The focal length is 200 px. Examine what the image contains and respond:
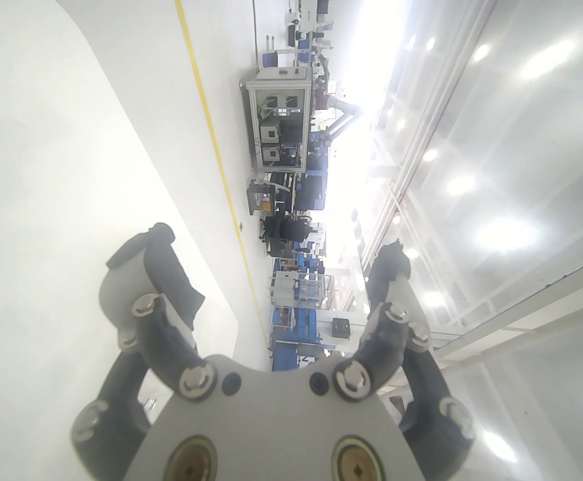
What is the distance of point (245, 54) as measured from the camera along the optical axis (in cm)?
267.2

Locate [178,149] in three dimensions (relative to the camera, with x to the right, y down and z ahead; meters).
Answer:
(-0.747, -0.659, 1.494)

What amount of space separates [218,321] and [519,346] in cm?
597.4

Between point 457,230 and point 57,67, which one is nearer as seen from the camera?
point 57,67

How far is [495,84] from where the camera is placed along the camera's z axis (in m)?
4.41

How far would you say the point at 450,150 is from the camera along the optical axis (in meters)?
5.41

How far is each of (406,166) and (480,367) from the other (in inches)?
219.57

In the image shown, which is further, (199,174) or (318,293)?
(318,293)

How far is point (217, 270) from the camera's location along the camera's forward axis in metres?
2.29

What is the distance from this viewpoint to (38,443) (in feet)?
0.69

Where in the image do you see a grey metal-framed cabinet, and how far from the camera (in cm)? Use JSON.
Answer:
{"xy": [278, 123], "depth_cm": 296.6}

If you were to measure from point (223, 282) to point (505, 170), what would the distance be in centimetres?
587.3

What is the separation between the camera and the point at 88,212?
24.8 cm

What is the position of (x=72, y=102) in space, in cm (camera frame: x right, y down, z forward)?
(-23.2, -15.1, 22.6)

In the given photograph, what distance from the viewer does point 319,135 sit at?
11.249 feet

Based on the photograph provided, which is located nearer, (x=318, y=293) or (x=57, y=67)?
(x=57, y=67)

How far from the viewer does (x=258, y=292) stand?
430.9 centimetres

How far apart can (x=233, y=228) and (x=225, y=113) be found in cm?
132.2
